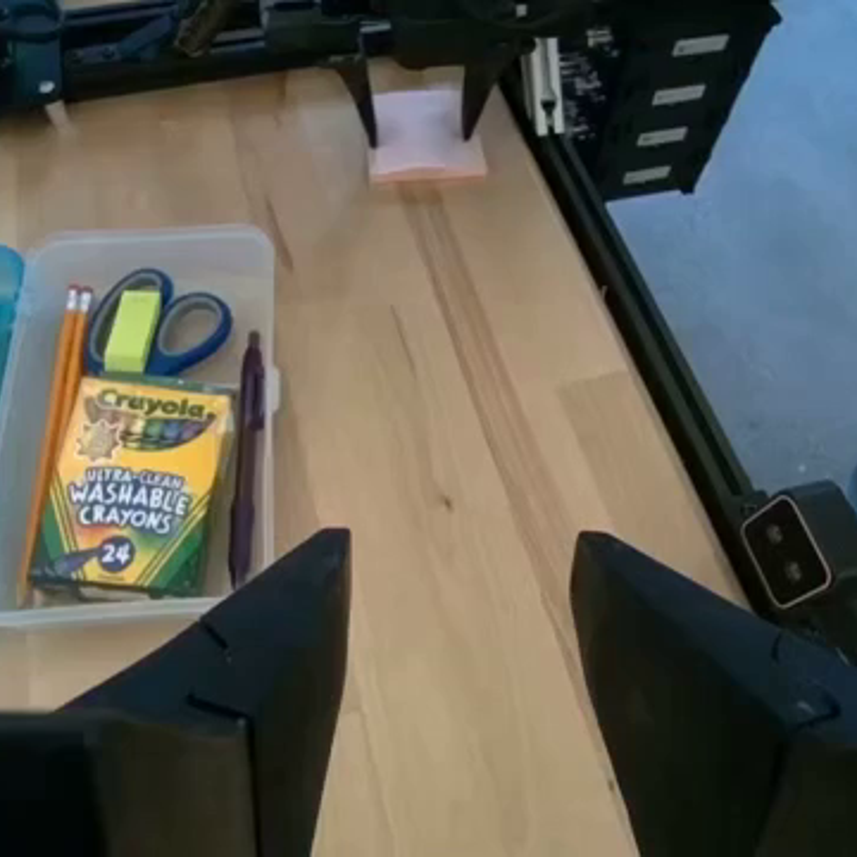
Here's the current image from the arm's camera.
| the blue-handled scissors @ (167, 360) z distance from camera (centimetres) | 41.2 |
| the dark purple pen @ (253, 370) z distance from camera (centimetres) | 39.7 |
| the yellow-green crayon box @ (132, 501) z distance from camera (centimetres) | 34.4 |
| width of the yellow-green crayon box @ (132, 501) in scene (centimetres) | 7.3 |
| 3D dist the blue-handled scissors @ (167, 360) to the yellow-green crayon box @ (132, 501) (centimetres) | 9.7 |
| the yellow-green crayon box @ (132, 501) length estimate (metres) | 0.103 |
